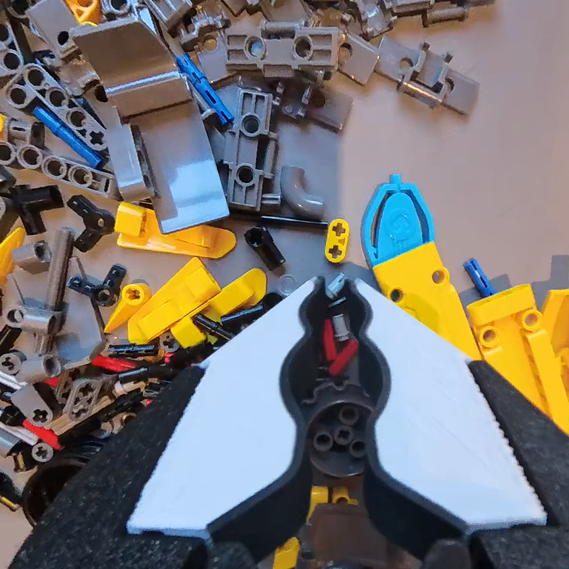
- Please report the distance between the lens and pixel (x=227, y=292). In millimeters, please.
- Around 152 millimeters.
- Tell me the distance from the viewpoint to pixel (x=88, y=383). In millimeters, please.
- That's 147 millimeters.
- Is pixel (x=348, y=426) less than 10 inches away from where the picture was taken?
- Yes
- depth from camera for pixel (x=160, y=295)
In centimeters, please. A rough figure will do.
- The depth is 16 centimeters.
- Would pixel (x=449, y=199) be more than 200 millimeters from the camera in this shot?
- No
